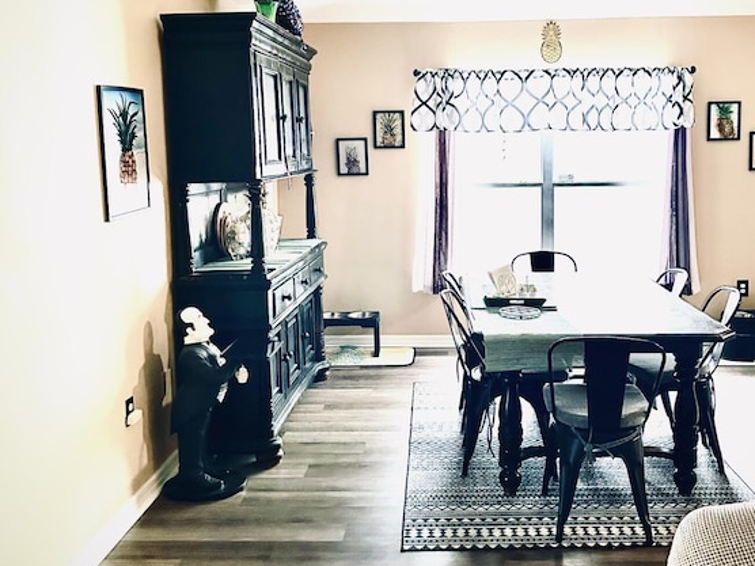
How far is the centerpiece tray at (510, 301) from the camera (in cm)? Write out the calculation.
Edges: (483, 301), (545, 303)
Actual size ≈ 31.9 cm
Size in the image = √((545 − 483)² + (303 − 301)²) = 62 px
Focal length ≈ 760 px
Distance = focal length × actual size / size in the image = 760 × 31.9 / 62 = 391.0 cm
